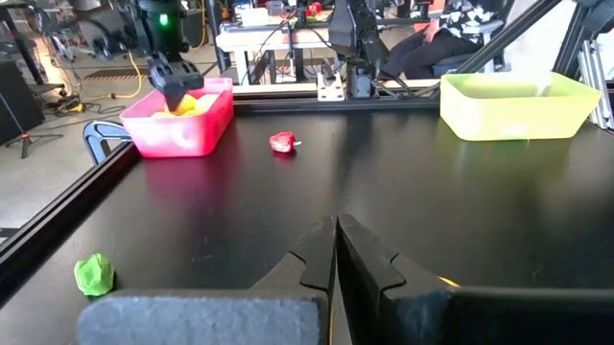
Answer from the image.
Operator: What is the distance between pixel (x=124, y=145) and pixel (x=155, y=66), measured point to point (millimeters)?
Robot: 162 mm
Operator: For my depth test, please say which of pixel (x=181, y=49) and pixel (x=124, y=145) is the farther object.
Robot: pixel (x=124, y=145)
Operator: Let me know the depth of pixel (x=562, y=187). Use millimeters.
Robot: 357 mm
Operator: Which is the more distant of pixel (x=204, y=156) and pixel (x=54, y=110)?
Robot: pixel (x=54, y=110)
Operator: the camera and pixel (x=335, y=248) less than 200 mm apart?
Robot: yes
